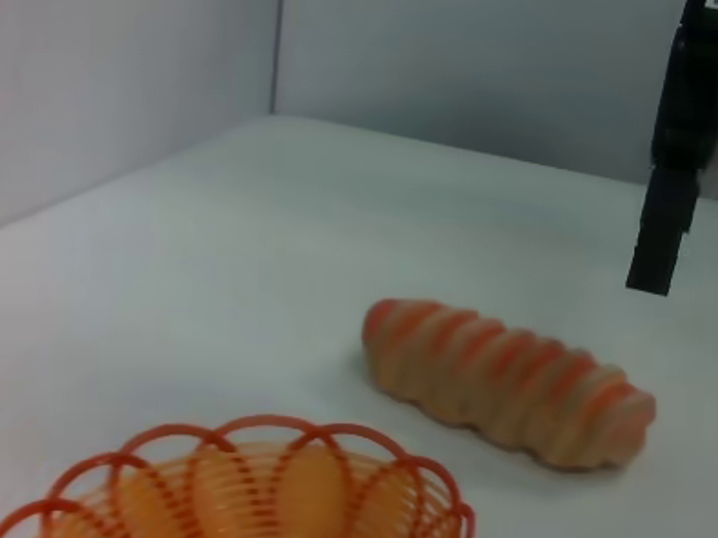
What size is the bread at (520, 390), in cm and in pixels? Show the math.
Actual span ≈ 13.4 cm
Endpoints: (362, 330), (644, 438)
Span in pixels = √((644 - 362)² + (438 - 330)²) = 302 px
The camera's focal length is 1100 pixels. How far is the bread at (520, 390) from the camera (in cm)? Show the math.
Depth = focal length · actual span / span in pixels = 1100 · 13.4 / 302 = 48.8 cm
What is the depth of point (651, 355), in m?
0.575
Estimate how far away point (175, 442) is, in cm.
45.6
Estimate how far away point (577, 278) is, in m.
0.660
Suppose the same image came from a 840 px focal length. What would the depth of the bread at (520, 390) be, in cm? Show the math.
Depth = focal length · actual span / span in pixels = 840 · 13.4 / 302 = 37.3 cm
